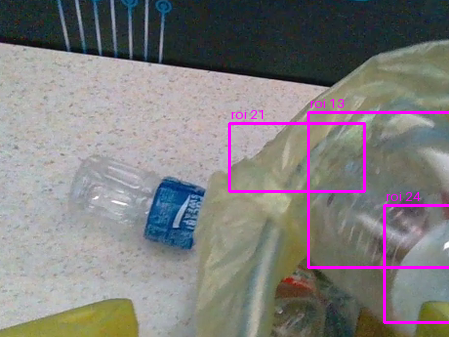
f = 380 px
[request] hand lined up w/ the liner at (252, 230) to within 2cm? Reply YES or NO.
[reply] YES
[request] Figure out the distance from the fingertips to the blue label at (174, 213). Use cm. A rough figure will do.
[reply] approx. 27cm
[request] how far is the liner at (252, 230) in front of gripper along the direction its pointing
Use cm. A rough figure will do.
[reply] approx. 4cm
